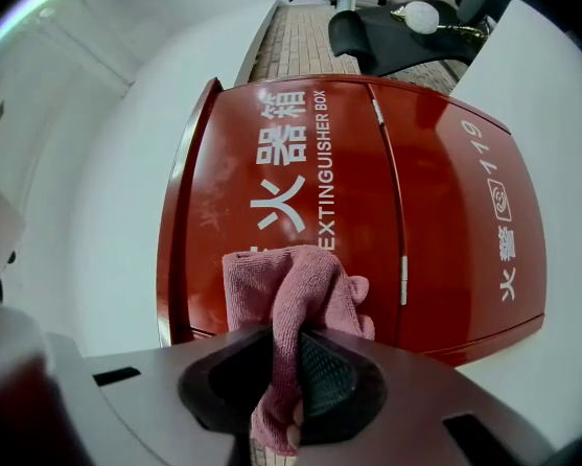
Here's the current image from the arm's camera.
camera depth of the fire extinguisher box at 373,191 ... 11.5 cm
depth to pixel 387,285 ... 10.1 cm
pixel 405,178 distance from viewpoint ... 11.4 cm
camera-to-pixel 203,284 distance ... 11.7 cm
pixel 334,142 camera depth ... 12.6 cm
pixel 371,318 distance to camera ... 9.8 cm
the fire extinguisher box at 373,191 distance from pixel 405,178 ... 3.6 cm
